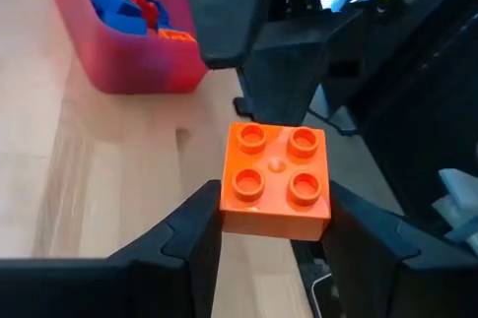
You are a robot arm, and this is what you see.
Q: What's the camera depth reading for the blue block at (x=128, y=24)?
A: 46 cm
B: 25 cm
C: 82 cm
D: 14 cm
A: B
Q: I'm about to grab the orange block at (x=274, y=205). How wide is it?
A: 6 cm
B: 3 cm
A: B
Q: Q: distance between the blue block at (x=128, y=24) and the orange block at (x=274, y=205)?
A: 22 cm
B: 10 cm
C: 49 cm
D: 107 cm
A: A
